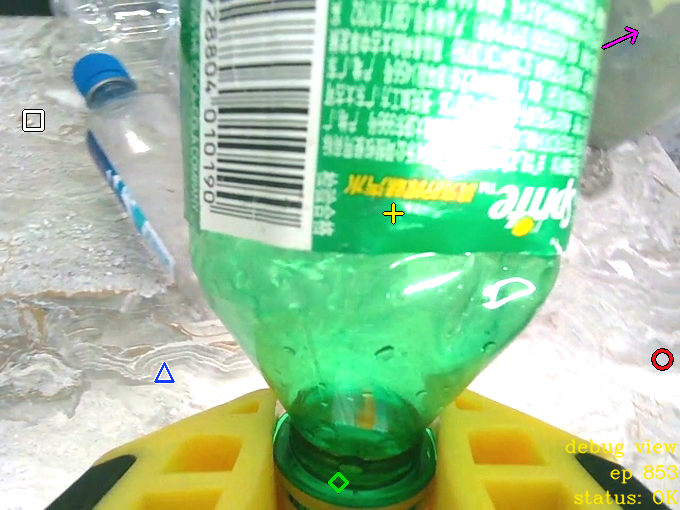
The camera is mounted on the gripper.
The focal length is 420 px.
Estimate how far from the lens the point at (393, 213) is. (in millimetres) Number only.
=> 58
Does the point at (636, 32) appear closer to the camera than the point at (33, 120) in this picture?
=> No
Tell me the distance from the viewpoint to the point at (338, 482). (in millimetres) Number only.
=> 65
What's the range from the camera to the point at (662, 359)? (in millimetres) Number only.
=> 395
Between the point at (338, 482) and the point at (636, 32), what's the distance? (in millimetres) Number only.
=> 471
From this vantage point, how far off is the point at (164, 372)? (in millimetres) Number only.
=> 233
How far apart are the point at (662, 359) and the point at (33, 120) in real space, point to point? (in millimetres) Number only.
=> 550
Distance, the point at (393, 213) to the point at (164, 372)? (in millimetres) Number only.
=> 218
